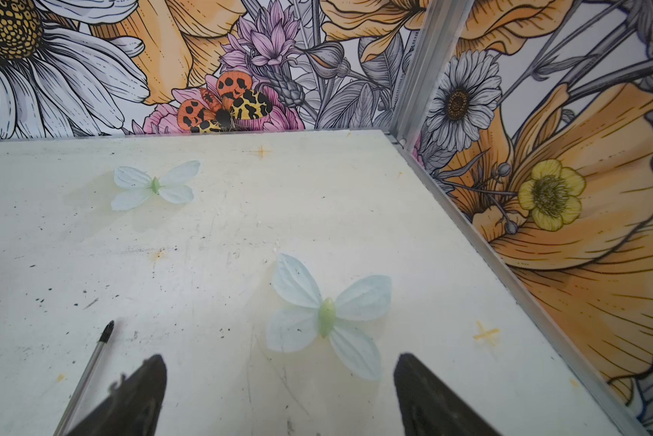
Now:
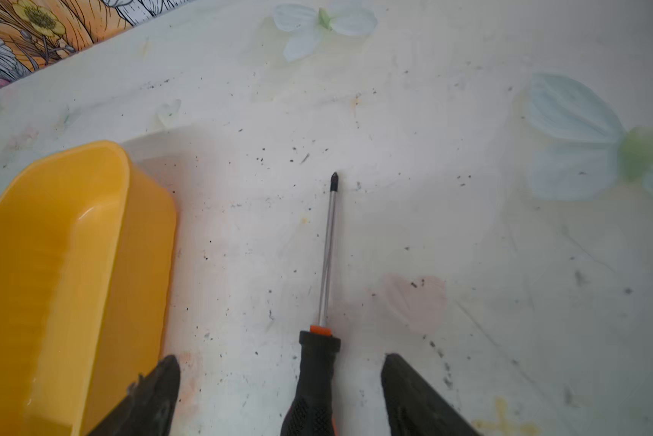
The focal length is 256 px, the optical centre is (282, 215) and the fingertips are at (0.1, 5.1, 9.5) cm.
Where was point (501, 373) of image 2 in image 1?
out of view
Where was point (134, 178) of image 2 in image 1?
out of view
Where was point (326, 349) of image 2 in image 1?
out of view
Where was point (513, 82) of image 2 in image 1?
[268, 257]
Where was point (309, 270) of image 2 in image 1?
out of view
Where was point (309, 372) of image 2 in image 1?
out of view
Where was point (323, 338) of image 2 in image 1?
out of view
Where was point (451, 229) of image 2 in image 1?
[204, 383]
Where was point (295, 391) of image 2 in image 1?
out of view
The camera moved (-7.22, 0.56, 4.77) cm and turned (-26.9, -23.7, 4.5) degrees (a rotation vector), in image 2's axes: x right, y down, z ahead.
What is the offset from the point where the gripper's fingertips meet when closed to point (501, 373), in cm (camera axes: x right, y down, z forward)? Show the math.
Match in image 1: out of view, so can't triangulate
Depth ≈ 13.1 cm
Right of the camera ≈ 11.2 cm
Down from the camera ≈ 7.5 cm
Offset = (right, down, depth) - fingertips = (11.2, 7.5, 13.1) - (0.1, 5.1, 9.5) = (11.1, 2.4, 3.6) cm
Would the fingertips close on that exact spot? no
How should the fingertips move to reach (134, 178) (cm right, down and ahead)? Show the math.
Match in image 1: out of view, so can't triangulate
Depth ≈ 18.3 cm
Right of the camera = (x - centre x) × depth / focal length = (134 - 282) × 18.3 / 256 = -10.6 cm
Down from the camera = (y - centre y) × depth / focal length = (178 - 215) × 18.3 / 256 = -2.6 cm
Offset = (right, down, depth) - fingertips = (-10.6, -2.6, 18.3) - (0.1, 5.1, 9.5) = (-10.7, -7.7, 8.8) cm
Would the fingertips close on that exact spot? no
